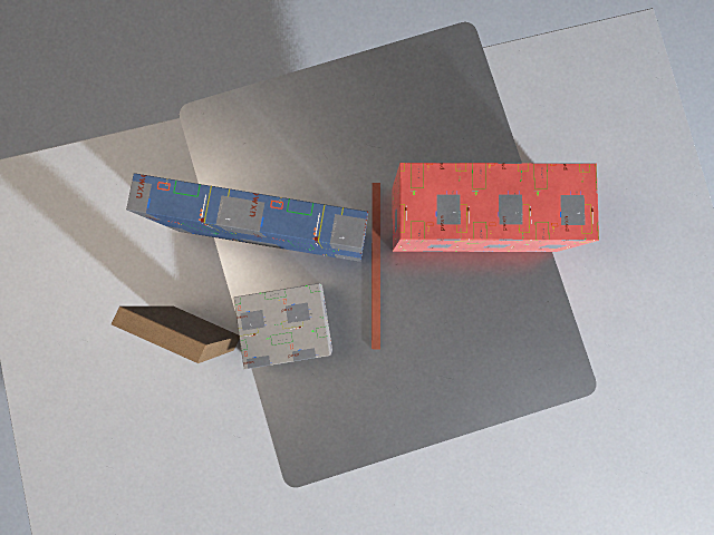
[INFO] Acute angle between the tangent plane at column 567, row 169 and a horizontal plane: 1°
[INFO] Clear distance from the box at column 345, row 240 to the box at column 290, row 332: 3.9 cm
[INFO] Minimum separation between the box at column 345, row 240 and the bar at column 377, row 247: 0.8 cm
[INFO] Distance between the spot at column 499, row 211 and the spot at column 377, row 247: 16.9 cm
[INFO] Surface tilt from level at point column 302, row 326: 0°
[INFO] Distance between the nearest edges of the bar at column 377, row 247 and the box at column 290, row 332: 5.1 cm
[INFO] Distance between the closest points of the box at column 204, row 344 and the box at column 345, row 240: 9.8 cm
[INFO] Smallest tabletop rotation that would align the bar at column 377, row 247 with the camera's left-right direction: 90°
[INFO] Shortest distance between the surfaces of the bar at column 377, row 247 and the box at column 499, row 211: 1.6 cm
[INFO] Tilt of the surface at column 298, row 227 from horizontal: 0°
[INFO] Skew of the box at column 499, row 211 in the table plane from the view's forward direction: 90°
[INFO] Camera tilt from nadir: 4°
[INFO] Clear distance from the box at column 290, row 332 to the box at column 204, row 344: 1.2 cm
